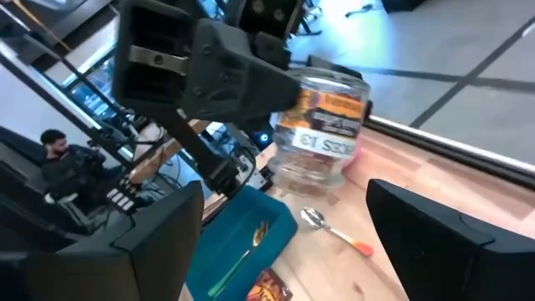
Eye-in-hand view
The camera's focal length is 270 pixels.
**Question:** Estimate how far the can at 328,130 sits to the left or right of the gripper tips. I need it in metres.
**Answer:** 0.02 right

